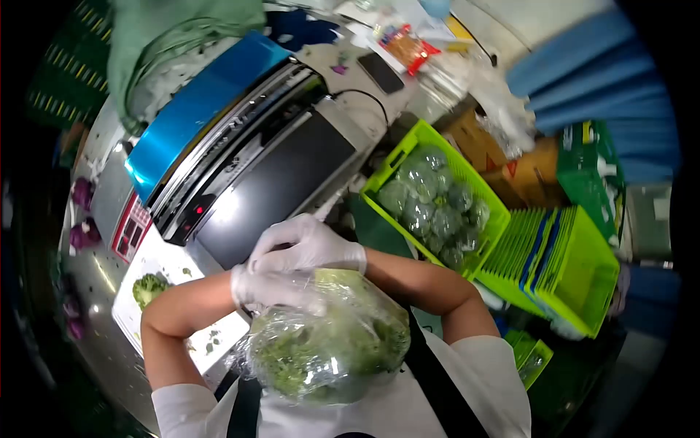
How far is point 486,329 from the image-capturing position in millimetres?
239

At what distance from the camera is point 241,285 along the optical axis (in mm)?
229

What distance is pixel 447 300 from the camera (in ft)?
0.90

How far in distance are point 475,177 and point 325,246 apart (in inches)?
35.00

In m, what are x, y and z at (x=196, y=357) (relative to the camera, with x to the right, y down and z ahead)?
(-0.473, 0.433, 0.485)

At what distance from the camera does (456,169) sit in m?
0.87

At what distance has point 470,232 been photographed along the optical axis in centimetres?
84.4

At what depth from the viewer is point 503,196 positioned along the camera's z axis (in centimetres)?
107.3

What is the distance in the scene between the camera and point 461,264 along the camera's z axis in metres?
0.84

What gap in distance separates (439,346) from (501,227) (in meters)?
0.86

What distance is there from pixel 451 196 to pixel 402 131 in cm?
56.4

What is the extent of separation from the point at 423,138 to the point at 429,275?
2.282 feet

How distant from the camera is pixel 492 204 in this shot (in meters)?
0.85

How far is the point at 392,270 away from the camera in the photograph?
0.27 meters

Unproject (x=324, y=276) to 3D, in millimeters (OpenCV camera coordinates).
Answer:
(-22, 54, 206)

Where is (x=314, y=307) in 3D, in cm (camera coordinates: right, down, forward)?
(-2.9, 7.7, 18.4)

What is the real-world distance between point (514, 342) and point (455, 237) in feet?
3.07
